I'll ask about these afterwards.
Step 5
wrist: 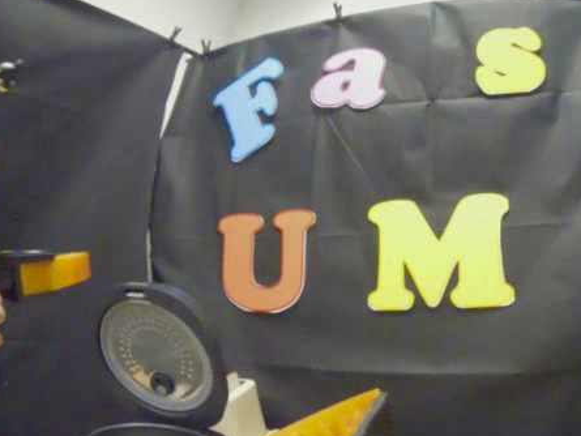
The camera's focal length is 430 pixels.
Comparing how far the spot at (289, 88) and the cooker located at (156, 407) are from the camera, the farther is the spot at (289, 88).
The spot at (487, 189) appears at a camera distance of 0.94 m.
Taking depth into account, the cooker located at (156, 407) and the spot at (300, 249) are 0.64 m apart.
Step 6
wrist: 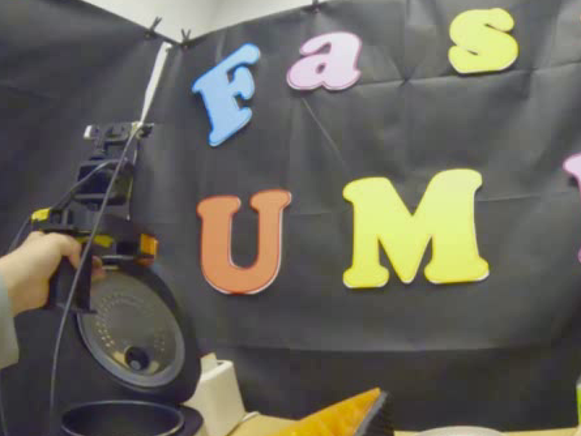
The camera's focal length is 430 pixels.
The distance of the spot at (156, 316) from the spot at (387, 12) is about 1.19 m.
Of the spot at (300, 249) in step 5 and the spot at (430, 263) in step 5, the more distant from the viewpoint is the spot at (300, 249) in step 5.
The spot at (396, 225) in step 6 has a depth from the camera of 1.01 m.
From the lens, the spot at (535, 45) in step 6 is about 0.93 m away.
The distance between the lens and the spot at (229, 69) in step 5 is 1.44 m.
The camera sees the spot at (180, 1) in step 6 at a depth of 2.17 m.
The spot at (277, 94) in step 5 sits 1.32 m from the camera.
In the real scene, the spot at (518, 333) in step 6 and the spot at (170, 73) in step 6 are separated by 1.47 m, point to point.
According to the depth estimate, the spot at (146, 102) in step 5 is 1.46 m from the camera.
